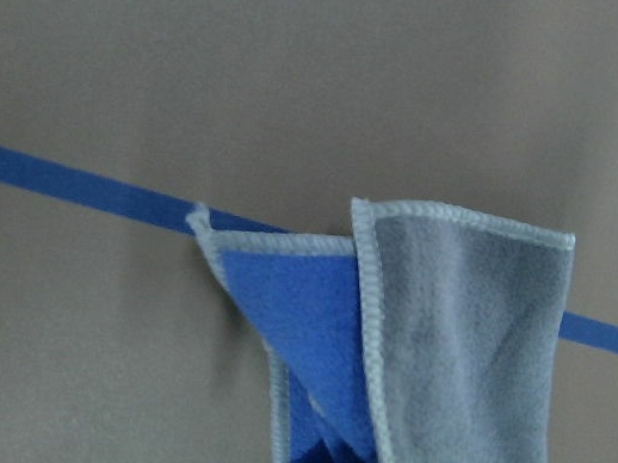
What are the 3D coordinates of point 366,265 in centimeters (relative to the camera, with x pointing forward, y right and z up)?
(14.5, 1.5, -0.9)

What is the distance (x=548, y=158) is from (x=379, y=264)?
8.8 cm

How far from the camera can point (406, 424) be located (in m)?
0.152

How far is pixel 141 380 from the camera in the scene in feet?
0.591

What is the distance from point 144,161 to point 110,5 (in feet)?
0.150

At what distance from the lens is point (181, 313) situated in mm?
179

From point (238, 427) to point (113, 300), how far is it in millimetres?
60

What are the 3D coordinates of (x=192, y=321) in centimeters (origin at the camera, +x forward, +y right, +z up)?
(18.0, -3.7, -2.9)

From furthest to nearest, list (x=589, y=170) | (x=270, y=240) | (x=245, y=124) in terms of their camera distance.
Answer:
(x=589, y=170), (x=245, y=124), (x=270, y=240)

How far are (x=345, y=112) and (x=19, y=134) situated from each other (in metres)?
0.097

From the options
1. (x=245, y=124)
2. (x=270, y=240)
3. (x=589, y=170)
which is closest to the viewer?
(x=270, y=240)

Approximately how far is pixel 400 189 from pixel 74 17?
4.41 inches

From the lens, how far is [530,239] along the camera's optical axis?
17.7 cm

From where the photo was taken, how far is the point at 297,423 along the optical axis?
0.189 meters

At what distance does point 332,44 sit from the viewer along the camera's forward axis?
0.172m

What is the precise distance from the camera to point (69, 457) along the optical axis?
0.180 meters

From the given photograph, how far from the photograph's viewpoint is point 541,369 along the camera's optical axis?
7.43 inches

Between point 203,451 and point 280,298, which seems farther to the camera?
point 203,451

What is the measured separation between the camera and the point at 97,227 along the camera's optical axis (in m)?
0.169

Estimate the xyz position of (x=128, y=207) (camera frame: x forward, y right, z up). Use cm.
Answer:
(16.9, -5.5, 0.7)

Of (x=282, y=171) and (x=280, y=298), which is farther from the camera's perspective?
(x=282, y=171)

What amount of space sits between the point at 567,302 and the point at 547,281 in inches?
1.22

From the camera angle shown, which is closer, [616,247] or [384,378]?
[384,378]
